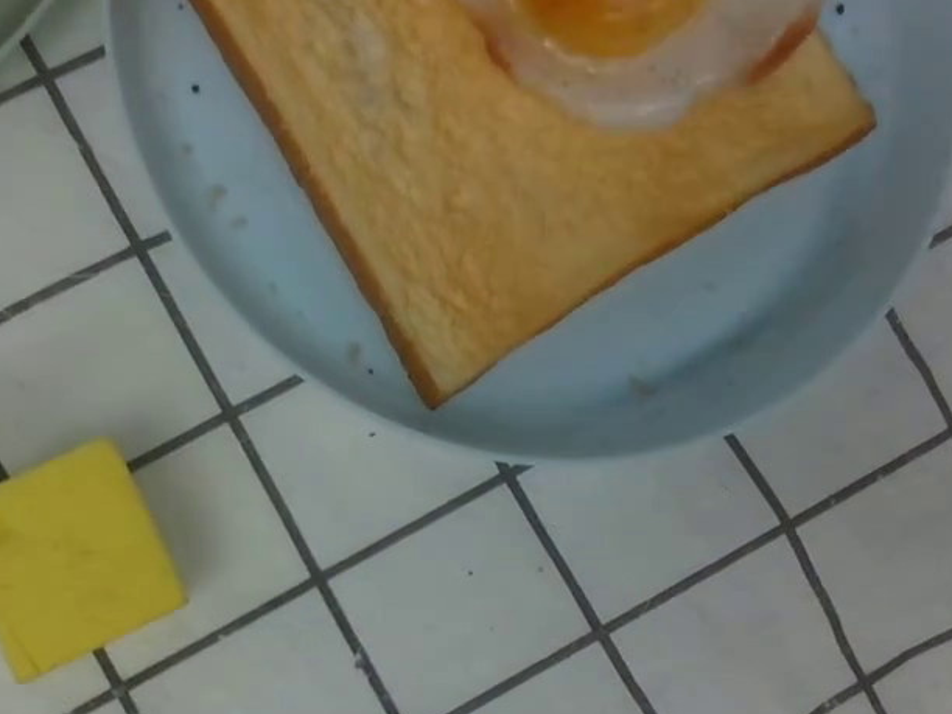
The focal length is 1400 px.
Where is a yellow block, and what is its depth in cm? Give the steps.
Pixel: (63, 549)
Edge pixels: (27, 473), (104, 644)
Size in pixels = √((104 − 27)² + (644 − 473)²) = 188 px
Physical size ≈ 3.5 cm
Depth = focal length × physical size ÷ size in pixels = 1400 × 3.5 ÷ 188 = 26.1 cm
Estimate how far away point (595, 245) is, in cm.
29.6
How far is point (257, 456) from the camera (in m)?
0.300
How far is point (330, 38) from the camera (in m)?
0.289
